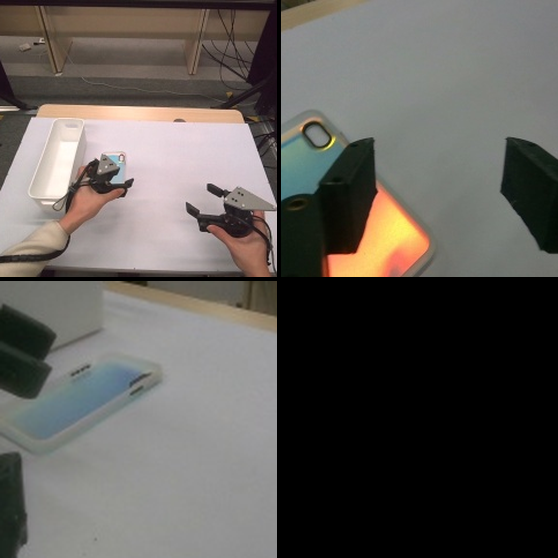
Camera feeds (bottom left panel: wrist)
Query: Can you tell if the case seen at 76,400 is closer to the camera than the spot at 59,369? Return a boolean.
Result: True
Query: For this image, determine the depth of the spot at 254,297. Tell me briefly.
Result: About 1.842 metres from the camera.
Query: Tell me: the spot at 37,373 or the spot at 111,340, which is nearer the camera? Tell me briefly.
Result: The spot at 37,373, it seems.
